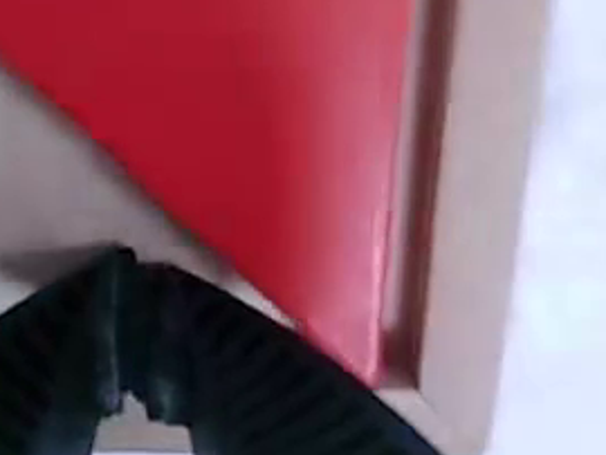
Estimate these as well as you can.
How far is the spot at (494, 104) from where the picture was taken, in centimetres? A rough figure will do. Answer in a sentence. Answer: The spot at (494, 104) is at a depth of 11 cm.
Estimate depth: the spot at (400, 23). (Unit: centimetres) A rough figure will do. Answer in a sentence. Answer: Looking through the camera, the spot at (400, 23) is about 11 cm away.
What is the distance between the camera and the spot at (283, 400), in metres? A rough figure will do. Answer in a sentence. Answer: The estimated depth of the spot at (283, 400) from the camera is 0.10 m.
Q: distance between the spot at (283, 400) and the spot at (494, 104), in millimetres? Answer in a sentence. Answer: Going straight from the spot at (283, 400) to the spot at (494, 104) covers 39 mm.
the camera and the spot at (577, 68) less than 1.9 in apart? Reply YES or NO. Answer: NO
